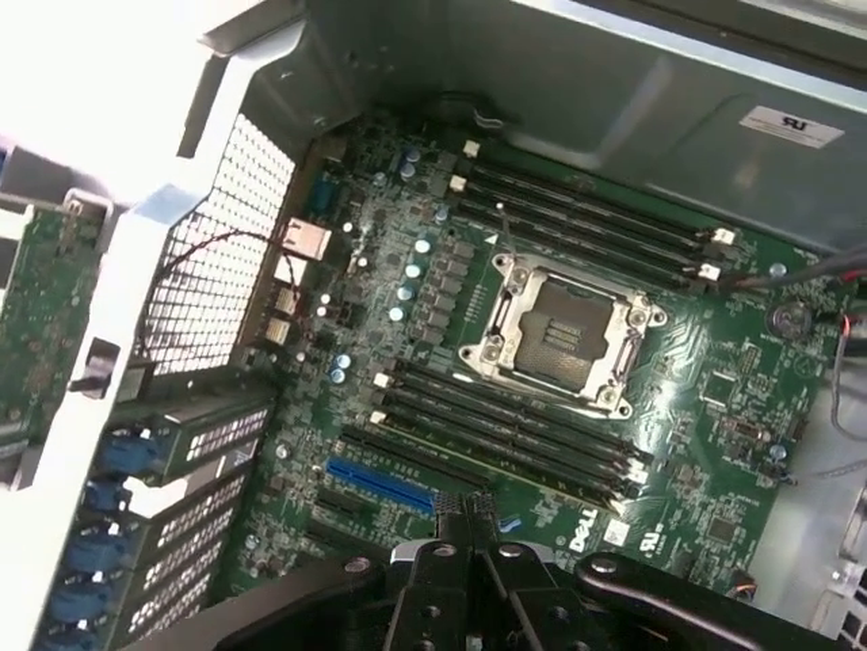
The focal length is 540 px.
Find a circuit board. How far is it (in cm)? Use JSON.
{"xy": [664, 482], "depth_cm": 30.1}
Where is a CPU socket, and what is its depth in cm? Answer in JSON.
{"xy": [564, 332], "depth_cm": 30.3}
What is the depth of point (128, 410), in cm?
20.5
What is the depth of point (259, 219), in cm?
25.9
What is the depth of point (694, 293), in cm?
29.8
